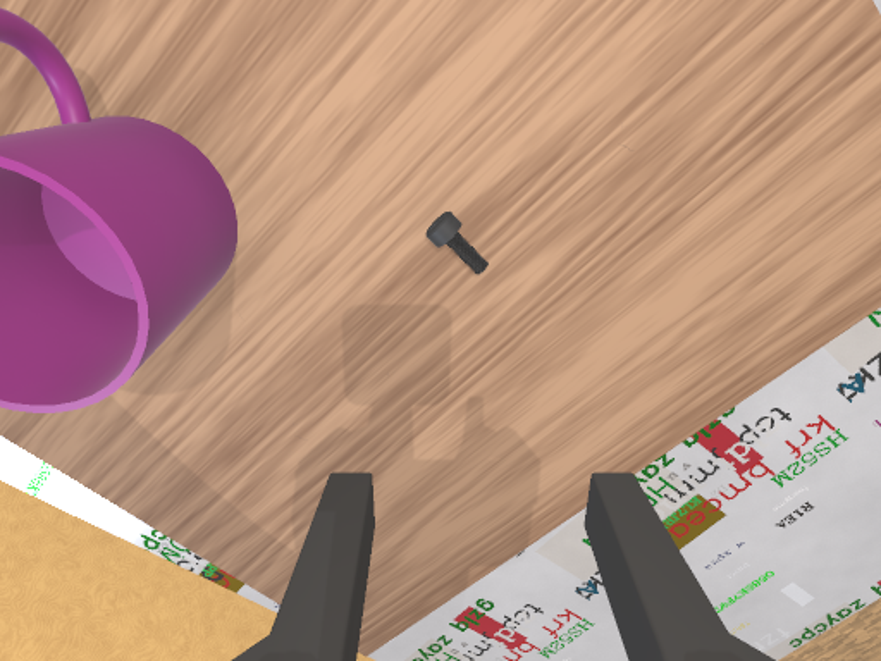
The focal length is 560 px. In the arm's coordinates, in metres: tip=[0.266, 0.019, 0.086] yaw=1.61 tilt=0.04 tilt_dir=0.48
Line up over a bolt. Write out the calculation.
Bolt: at (456, 241)
Where the gripper would land: (447, 228)
Error right in the picture ≈ 0.004 m
Error up in the picture ≈ -0.007 m
Picture right, in the arm's axes = (cos(yaw), sin(yaw)) = (cos(1.61), sin(1.61)) = (-0.039, 0.999)
Picture up, in the arm's axes = (-sin(yaw), cos(yaw)) = (-0.999, -0.039)
Move = error right × picture right + error up × picture up = 0.004 × (-0.039, 0.999) + (-0.007) × (-0.999, -0.039) = (0.007, 0.004) m
Goal = tip + move = (0.266, 0.019) + (0.007, 0.004) = (0.273, 0.023) m
Distance to move = √(0.007² + 0.004²) = 0.008 m
Lined up before the move (within 0.02 m)? 0.008 < 0.02, so yes
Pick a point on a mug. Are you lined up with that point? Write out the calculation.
Mug: at (69, 260)
Where the gripper would land: (447, 228)
Error right in the picture ≈ -0.172 m
Error up in the picture ≈ -0.017 m
Picture right, in the arm's axes = (cos(yaw), sin(yaw)) = (cos(1.61), sin(1.61)) = (-0.039, 0.999)
Picture up, in the arm's axes = (-sin(yaw), cos(yaw)) = (-0.999, -0.039)
Move = error right × picture right + error up × picture up = -0.172 × (-0.039, 0.999) + (-0.017) × (-0.999, -0.039) = (0.024, -0.171) m
Goal = tip + move = (0.266, 0.019) + (0.024, -0.171) = (0.290, -0.152) m
Distance to move = √(0.024² + (-0.171)²) = 0.173 m
Lined up (within 0.02 m)? 0.173 ≥ 0.02, so no
